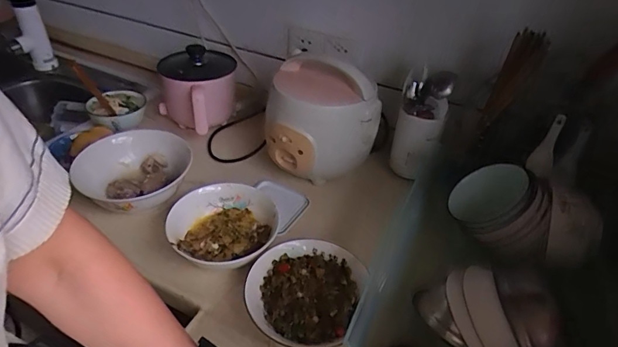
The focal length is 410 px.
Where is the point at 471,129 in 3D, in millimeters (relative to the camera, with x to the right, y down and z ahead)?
(291, -78, 737)

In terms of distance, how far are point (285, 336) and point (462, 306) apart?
224mm

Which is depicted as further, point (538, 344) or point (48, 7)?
point (48, 7)

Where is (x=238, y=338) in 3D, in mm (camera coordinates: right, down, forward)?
(-96, 225, 563)

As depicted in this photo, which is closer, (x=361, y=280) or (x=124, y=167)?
(x=361, y=280)

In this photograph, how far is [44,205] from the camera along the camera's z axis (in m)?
0.288

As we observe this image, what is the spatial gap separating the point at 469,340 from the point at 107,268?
400 mm

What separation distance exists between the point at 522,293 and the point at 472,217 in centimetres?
14.3

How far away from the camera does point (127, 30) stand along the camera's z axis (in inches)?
53.77

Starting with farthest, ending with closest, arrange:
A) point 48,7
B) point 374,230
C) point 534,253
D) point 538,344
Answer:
point 48,7 > point 374,230 > point 534,253 > point 538,344

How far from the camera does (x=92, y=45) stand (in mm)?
1424

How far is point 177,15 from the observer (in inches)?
47.00

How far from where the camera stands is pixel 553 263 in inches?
22.74

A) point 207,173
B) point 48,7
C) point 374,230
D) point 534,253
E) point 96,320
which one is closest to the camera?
point 96,320

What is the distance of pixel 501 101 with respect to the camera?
0.657 meters

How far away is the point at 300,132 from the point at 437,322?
386 mm

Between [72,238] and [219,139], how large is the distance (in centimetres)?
63.4

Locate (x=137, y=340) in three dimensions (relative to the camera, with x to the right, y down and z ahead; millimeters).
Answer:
(-140, 137, 337)

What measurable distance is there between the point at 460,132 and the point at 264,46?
0.661 metres

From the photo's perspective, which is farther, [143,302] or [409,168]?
[409,168]

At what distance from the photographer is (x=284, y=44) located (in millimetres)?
1105

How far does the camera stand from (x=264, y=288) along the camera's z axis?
0.580 meters

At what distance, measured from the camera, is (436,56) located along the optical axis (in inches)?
31.24
